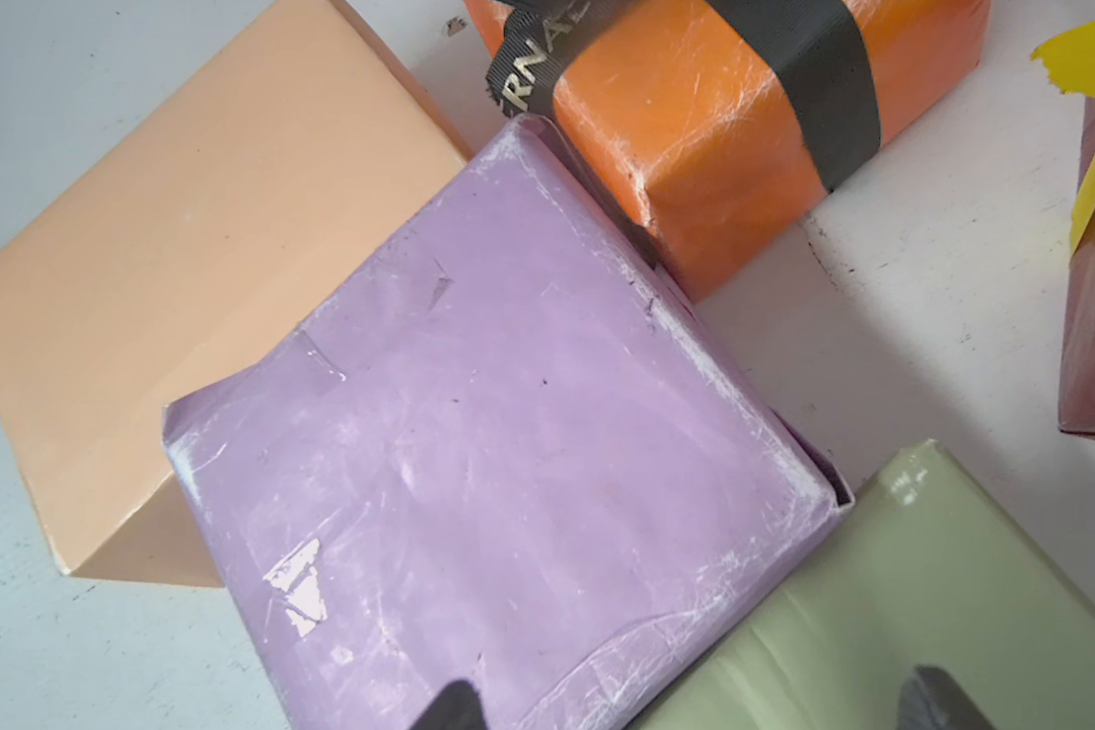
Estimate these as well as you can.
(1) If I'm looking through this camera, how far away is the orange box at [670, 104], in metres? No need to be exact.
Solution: 0.20 m
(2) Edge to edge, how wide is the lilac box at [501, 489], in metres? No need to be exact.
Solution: 0.13 m
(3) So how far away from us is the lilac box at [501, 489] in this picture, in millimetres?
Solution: 171 mm
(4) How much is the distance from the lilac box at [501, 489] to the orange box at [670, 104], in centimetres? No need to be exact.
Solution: 11 cm
